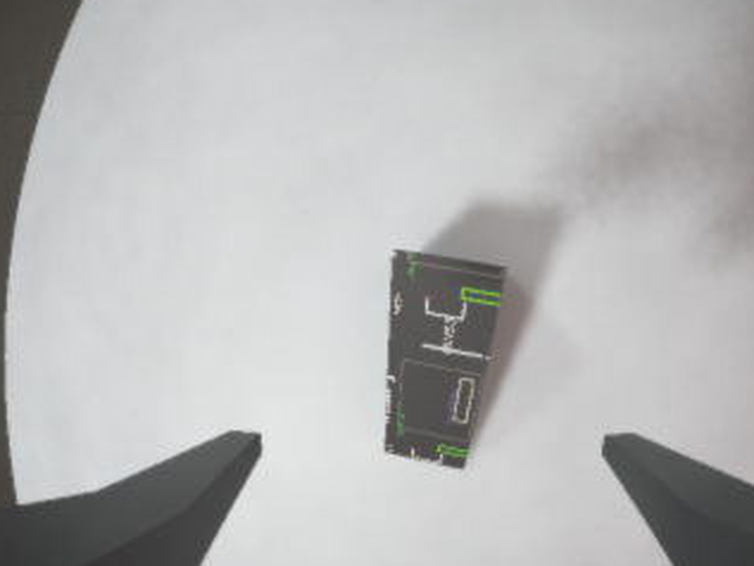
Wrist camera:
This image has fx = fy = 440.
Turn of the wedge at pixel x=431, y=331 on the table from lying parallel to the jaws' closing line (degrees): 81
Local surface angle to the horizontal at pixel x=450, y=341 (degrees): 25
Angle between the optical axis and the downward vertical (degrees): 16
